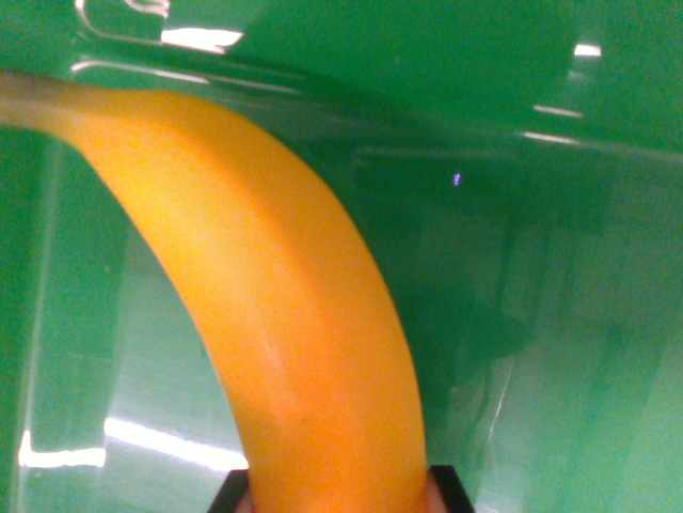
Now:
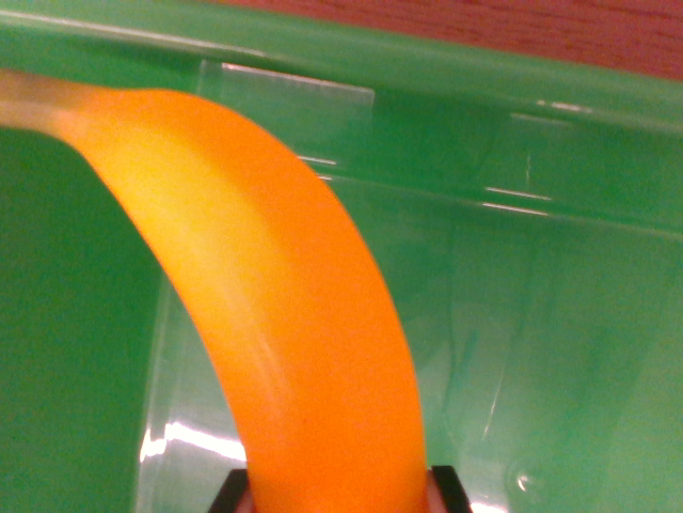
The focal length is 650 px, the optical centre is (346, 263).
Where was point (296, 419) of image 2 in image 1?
moved
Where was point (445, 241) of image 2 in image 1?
[513, 201]
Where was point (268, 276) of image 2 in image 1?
moved
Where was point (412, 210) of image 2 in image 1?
[458, 149]
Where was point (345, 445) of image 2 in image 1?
moved
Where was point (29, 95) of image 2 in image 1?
moved
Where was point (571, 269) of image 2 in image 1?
out of view
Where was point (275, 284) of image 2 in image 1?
moved
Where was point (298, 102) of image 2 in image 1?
out of view
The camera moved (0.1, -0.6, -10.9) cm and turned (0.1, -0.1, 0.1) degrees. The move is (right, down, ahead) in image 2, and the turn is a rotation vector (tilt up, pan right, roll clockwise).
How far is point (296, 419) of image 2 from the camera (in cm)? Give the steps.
Match in image 1: it moved, so can't triangulate
Depth by eye ≈ 10.8 cm
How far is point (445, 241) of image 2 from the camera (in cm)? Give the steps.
Match in image 1: (513, 201)
Lens distortion: small
Without the rotation = (513, 201) rotated by (-0.1, 0.1, -0.1) degrees = (514, 202)
Disparity in x = 514 - 445 = 69 px
Pixels from centre = 514 - 346 = 168 px
Depth = (focal length · move right - pixels from centre · move ahead) / disparity = (650 · 0.1 - 168 · (-10.9)) / 69 = (65 - (-1831.2)) / 69 = 1896.2 / 69 = 27.5 cm
